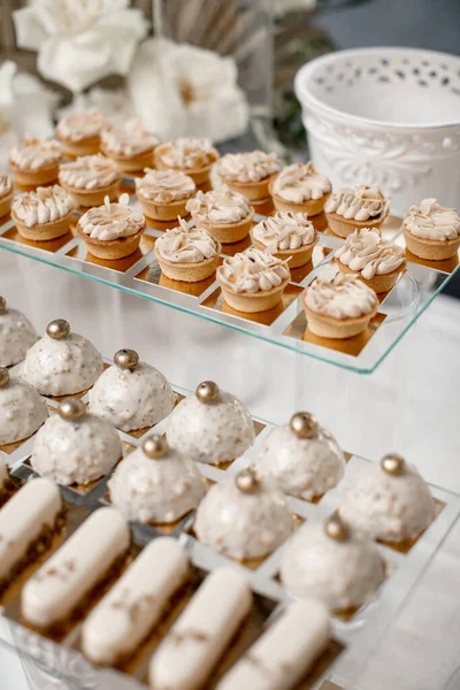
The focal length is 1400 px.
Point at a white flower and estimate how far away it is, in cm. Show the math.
Location: (186, 91)
Edges: (132, 64), (247, 122)
Size in pixels = sqrt((247 - 132)**2 + (122 - 64)**2) = 129 px
Physical size ~ 10.0 cm
Distance from the camera = focal length * physical size / size in pixels = 1400 * 10.0 / 129 = 108.5 cm
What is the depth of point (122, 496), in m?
0.66
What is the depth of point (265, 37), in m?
1.12
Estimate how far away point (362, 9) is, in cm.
118.2
